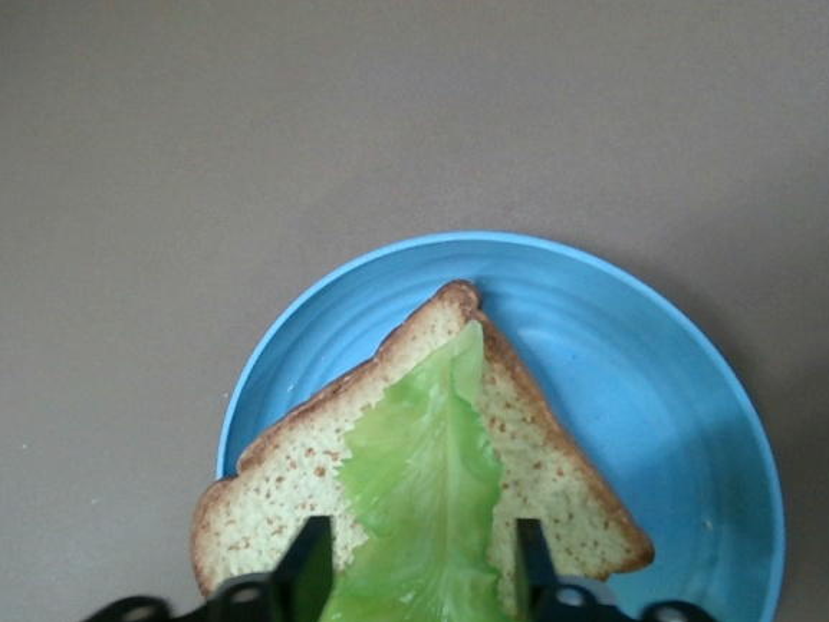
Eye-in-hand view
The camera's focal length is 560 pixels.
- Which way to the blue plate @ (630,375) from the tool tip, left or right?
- right
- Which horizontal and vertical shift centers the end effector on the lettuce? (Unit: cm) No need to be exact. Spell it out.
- left by one centimetre; down by three centimetres
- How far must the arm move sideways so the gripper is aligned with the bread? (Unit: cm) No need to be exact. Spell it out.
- left by six centimetres
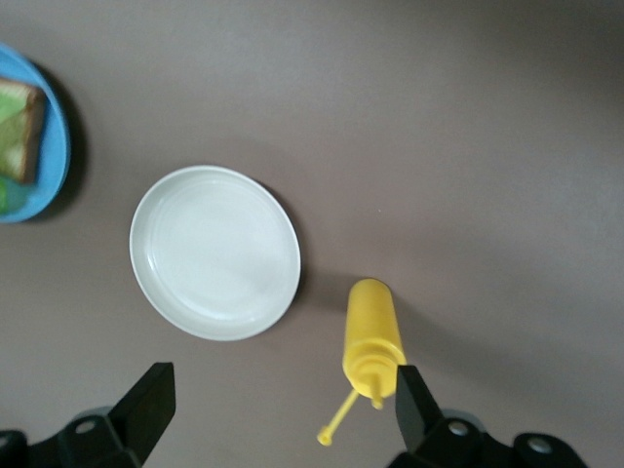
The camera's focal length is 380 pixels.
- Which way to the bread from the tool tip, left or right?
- left
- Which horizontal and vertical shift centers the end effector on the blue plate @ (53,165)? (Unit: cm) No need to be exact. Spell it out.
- left by twenty-nine centimetres; up by eleven centimetres
